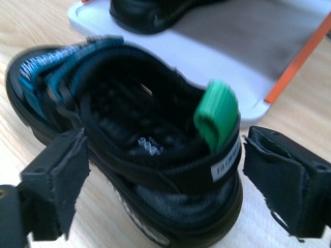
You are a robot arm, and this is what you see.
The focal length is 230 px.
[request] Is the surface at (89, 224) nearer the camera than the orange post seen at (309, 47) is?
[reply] Yes
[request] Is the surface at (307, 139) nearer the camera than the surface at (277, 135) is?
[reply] No
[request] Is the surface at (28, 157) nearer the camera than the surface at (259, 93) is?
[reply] Yes
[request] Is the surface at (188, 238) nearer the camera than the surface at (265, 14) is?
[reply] Yes
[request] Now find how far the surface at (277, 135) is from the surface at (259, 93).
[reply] 0.115 meters
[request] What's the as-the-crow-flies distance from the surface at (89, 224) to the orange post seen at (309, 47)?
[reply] 0.195 meters
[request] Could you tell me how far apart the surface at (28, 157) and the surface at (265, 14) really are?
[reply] 0.287 meters
